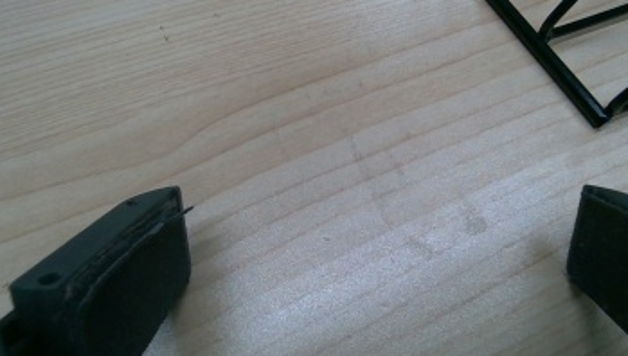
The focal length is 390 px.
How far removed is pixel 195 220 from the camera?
11.0 centimetres

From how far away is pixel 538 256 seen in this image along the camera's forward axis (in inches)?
3.87

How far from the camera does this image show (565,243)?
9.9 cm

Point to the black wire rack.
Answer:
(564, 69)

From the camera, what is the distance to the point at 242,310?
99mm

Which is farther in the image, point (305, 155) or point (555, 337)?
point (305, 155)

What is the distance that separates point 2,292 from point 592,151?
0.548ft

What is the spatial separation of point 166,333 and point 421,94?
0.324 feet

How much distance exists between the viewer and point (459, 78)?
124mm

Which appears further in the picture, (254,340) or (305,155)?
(305,155)

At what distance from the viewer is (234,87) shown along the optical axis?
0.128m

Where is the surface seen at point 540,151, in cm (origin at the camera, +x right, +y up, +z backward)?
(6.7, 0.8, -11.1)

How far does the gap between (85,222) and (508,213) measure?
11.7 cm

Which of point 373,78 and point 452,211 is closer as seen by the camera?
point 452,211

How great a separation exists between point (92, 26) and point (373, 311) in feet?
0.450

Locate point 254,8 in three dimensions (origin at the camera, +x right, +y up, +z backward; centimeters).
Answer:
(-2.1, 6.2, -14.3)

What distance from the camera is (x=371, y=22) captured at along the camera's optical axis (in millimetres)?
136

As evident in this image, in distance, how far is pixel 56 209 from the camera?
0.115 meters
